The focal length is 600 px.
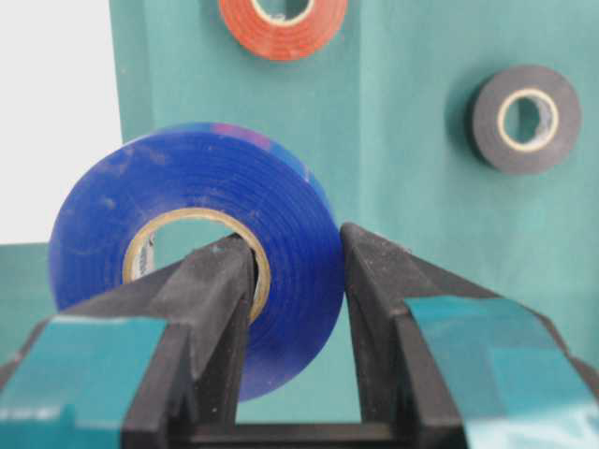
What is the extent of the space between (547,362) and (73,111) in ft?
1.107

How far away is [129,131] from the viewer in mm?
369

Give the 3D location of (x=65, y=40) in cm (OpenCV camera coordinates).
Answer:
(-13.5, -10.8, 35.8)

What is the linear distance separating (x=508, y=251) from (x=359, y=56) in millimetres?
160

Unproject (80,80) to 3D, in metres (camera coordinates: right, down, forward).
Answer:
(-0.128, -0.085, 0.362)

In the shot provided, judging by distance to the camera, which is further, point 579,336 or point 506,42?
point 506,42

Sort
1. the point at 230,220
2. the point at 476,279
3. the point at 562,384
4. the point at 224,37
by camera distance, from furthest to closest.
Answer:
the point at 224,37 > the point at 230,220 > the point at 476,279 > the point at 562,384

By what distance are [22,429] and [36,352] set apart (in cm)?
1.5

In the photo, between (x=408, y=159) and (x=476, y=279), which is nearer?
(x=476, y=279)

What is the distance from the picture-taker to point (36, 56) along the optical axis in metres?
0.358

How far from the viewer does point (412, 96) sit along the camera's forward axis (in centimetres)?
37.3

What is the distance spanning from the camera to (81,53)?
0.359 meters

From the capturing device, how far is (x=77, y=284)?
0.116 metres

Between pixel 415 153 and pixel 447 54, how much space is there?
0.210ft

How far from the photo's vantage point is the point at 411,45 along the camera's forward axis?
36.7cm

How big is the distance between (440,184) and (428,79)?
6.7 cm

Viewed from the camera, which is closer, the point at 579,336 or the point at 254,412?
the point at 579,336

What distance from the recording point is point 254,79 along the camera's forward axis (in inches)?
14.45

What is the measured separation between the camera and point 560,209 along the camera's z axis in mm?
388

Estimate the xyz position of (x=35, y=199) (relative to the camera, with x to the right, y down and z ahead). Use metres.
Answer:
(-0.160, -0.013, 0.372)

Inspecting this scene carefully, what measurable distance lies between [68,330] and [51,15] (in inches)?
12.32

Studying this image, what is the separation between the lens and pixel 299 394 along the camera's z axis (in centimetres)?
40.1

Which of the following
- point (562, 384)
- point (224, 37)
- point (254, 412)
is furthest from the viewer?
point (254, 412)
